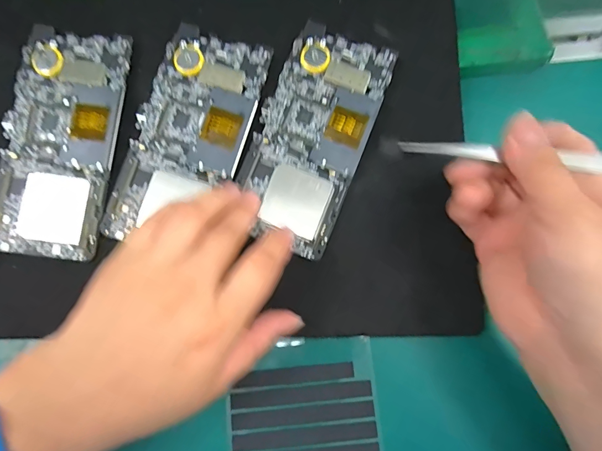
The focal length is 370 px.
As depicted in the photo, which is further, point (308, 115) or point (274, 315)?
point (308, 115)

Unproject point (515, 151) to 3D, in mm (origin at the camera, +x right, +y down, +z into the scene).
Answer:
(109, -38, 189)

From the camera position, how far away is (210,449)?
0.755 feet

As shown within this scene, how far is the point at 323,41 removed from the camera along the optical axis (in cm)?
26.2

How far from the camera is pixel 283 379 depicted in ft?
0.809

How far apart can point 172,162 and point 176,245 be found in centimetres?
8.6

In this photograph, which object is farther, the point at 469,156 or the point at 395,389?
the point at 395,389

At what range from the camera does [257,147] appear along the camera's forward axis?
0.837ft

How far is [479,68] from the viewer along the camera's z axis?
281mm

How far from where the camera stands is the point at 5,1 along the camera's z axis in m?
0.263

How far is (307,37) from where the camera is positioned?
261 millimetres

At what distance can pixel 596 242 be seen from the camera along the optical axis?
0.167 m

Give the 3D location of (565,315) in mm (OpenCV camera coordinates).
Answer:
(120, 41, 169)

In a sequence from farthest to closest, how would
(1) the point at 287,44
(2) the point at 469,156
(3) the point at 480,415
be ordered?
1. (1) the point at 287,44
2. (3) the point at 480,415
3. (2) the point at 469,156

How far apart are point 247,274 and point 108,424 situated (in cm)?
9.1

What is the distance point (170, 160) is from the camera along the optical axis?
0.830 ft

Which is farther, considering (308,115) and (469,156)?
(308,115)

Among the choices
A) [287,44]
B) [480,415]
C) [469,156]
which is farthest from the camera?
[287,44]

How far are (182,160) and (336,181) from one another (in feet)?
0.345

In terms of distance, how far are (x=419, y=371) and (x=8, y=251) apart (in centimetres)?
28.0

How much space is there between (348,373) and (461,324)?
8.0 centimetres

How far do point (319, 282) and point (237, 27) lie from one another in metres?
0.185

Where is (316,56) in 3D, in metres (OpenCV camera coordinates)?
(0.011, -0.117, 0.258)
